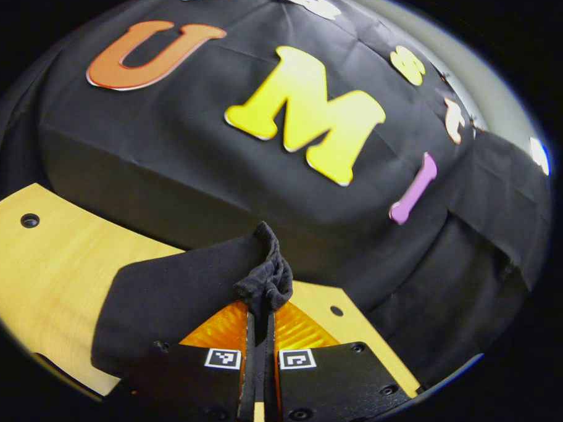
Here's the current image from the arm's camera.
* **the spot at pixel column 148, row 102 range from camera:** 28.4 cm
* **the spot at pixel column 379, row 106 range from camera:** 44.9 cm
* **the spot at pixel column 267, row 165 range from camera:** 42.3 cm
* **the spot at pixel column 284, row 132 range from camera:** 41.2 cm
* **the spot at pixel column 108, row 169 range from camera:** 29.9 cm
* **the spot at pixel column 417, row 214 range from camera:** 68.0 cm
